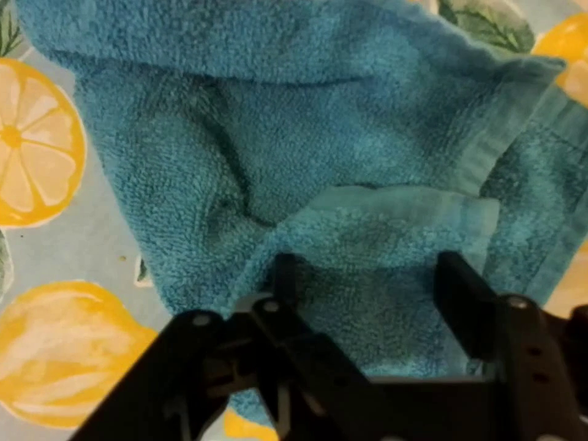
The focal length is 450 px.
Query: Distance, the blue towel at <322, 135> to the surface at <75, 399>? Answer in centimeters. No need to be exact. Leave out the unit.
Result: 16
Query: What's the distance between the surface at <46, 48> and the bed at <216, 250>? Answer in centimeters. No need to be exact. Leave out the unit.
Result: not found
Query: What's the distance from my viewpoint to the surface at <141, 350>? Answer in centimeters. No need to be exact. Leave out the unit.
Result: 20
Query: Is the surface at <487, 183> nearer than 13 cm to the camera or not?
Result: no
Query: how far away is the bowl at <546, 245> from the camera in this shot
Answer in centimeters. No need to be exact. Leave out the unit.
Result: not in the image
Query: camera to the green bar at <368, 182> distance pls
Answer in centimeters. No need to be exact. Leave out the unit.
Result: not in frame
